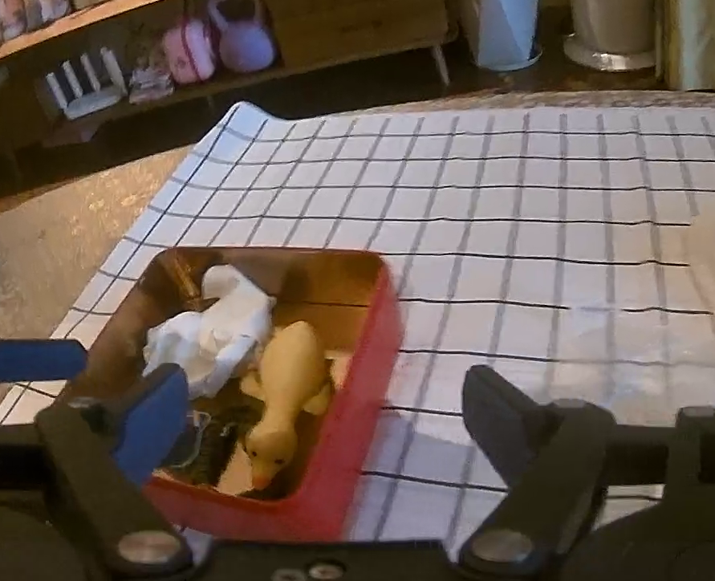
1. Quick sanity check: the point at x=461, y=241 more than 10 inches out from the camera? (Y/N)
Y
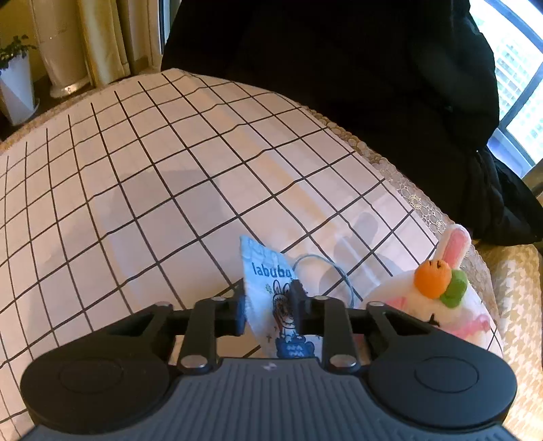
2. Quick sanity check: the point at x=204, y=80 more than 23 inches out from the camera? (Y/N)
N
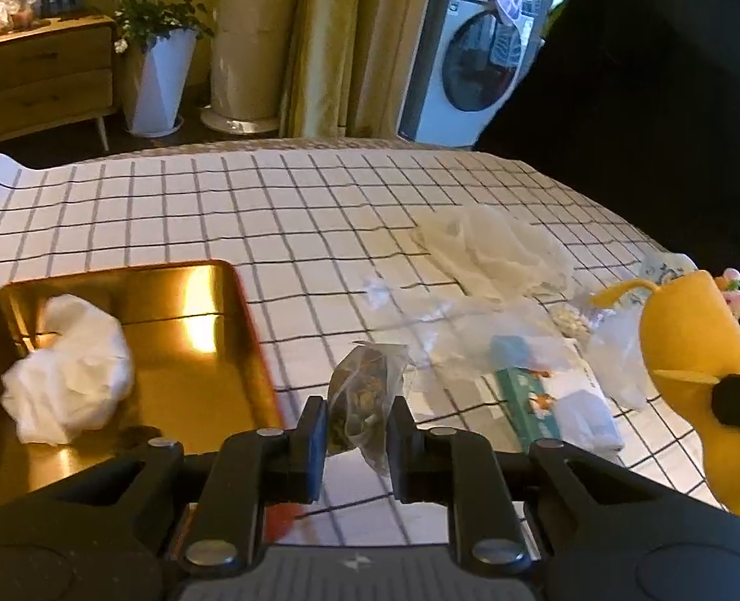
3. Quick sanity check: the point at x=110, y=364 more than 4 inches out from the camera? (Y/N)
Y
